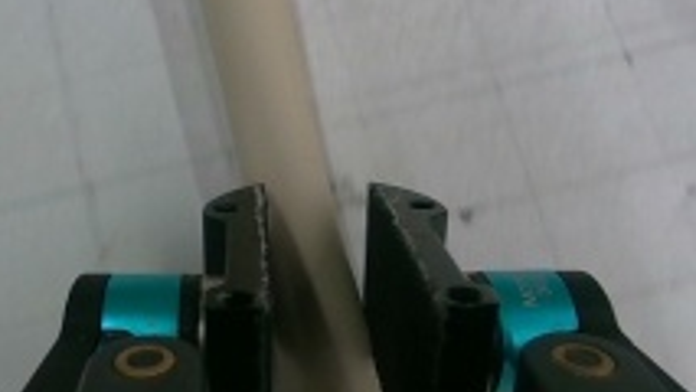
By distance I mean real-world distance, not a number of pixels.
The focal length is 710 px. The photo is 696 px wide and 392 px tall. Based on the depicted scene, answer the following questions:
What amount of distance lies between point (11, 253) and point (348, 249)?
0.181ft

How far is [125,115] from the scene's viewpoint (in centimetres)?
11.7

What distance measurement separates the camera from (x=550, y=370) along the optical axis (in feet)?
0.216

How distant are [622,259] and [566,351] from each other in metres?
0.058

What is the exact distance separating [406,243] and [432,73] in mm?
52

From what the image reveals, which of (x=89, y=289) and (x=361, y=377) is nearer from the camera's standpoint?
(x=89, y=289)

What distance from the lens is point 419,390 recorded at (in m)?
0.077

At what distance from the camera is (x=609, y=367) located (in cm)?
6.7

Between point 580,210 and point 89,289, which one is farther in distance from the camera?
point 580,210

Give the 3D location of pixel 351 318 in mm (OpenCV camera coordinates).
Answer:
(0, 17, 96)

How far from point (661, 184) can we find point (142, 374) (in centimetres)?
9.8

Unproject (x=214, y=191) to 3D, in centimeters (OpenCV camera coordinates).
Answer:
(-2.2, -0.1, 11.6)

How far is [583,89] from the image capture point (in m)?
0.128

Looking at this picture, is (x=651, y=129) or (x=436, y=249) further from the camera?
(x=651, y=129)

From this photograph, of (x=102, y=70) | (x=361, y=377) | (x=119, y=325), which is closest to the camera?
(x=119, y=325)

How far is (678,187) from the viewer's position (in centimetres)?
12.6

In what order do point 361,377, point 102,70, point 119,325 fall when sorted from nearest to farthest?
1. point 119,325
2. point 361,377
3. point 102,70

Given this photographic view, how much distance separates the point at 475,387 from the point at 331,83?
65 millimetres

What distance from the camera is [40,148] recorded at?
0.373 feet

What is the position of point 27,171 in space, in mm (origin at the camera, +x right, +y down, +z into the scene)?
(-53, -4, 112)

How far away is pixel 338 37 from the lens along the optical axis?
0.125 meters

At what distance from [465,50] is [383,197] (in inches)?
1.80

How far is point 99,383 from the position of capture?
58 millimetres
